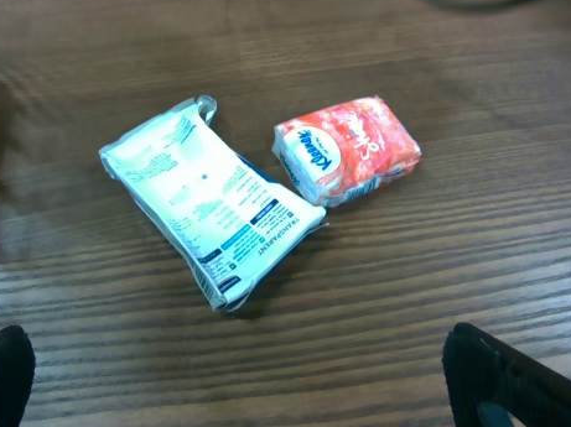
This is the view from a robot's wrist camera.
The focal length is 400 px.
**Question:** Estimate the sideways and vertical offset of the orange-and-white packet located at (346,149) from the gripper's line of sight.
**Answer:** 6.0 cm to the right / 0.0 cm up

**Question:** sideways move needed to align with the white pouch located at (233,220)?
**Answer:** 0.4 cm to the left

**Question:** Forward distance along the approach axis, fingertips to the white pouch located at (233,220)?
**Answer:** 11.6 cm

**Question:** How far is it, along the gripper's heading, from the fingertips to the orange-and-white packet located at (346,149)?
**Answer:** 14.9 cm

